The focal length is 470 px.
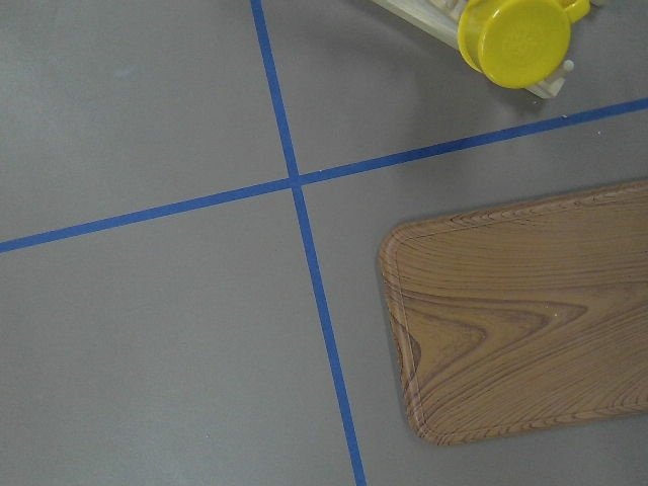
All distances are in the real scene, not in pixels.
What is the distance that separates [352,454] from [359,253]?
0.202 m

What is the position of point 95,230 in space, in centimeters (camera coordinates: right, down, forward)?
(-23.1, -1.5, 47.5)

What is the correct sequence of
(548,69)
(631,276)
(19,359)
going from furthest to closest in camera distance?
(19,359)
(631,276)
(548,69)

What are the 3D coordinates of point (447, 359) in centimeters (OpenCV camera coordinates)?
(11.8, 11.0, 45.0)

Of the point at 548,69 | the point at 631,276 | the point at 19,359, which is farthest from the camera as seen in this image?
the point at 19,359

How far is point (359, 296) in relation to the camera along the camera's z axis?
18.33 inches

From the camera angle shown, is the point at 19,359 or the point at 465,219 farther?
the point at 19,359

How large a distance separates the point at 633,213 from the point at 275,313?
1.156ft

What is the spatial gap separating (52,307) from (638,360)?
0.579 metres

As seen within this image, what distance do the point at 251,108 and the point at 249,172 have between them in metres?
0.063

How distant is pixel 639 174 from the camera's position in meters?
0.448

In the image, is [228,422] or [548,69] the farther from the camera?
[228,422]

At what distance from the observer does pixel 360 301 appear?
46.6cm

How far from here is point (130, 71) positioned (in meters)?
0.467

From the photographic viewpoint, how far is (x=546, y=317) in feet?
1.455

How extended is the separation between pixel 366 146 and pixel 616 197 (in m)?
0.238

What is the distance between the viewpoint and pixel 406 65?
0.454 metres

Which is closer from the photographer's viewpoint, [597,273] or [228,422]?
[597,273]

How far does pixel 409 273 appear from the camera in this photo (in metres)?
0.448

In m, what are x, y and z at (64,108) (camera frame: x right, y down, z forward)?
(-0.261, -0.137, 0.472)

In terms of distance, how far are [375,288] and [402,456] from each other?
17.1 cm

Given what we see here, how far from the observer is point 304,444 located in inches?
18.70

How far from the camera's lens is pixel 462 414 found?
45.2 centimetres
